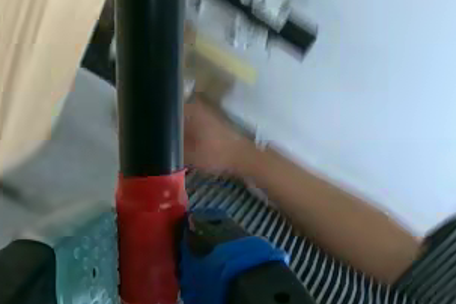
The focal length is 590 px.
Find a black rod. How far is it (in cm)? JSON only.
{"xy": [149, 30], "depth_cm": 10.3}
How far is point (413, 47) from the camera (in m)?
1.607
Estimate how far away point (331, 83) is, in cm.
196.1
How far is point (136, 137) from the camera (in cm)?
11.1
